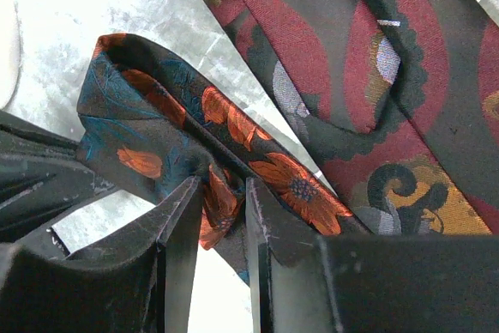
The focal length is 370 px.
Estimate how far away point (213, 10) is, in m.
0.143
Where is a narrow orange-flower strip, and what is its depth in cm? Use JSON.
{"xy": [288, 177], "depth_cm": 13.8}
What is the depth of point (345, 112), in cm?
11.7
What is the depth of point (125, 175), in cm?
15.9
